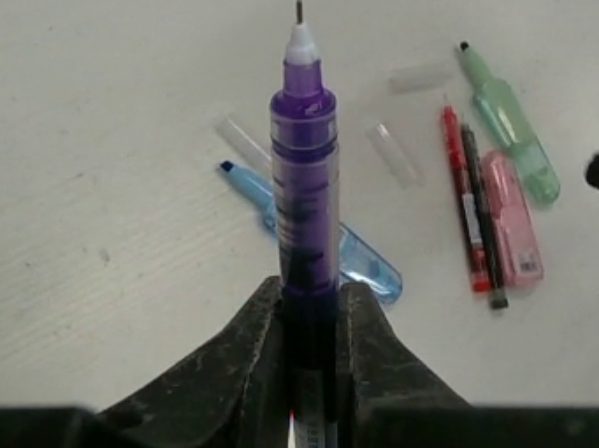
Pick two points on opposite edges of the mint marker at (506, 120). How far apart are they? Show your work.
Actual size ≈ 11.7 cm
Edges: (461, 44), (554, 200)
Apparent size = √((554 - 461)² + (200 - 44)²) = 182 px
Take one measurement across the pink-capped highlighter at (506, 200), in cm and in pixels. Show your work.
Actual size ≈ 8.6 cm
Edges: (494, 151), (528, 287)
Apparent size = √((528 - 494)² + (287 - 151)²) = 140 px
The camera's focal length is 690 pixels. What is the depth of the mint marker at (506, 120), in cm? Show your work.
Distance = focal length · actual size / apparent size = 690 · 11.7 / 182 = 44.4 cm
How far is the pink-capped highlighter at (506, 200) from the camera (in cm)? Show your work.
Distance = focal length · actual size / apparent size = 690 · 8.6 / 140 = 42.4 cm
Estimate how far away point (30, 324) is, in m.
0.306
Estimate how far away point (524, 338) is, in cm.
41.1
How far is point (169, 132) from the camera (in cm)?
35.5
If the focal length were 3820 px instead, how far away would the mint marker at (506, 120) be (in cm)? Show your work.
Distance = focal length · actual size / apparent size = 3820 · 11.7 / 182 = 245.6 cm
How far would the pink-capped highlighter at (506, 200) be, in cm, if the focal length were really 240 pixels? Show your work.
Distance = focal length · actual size / apparent size = 240 · 8.6 / 140 = 14.7 cm
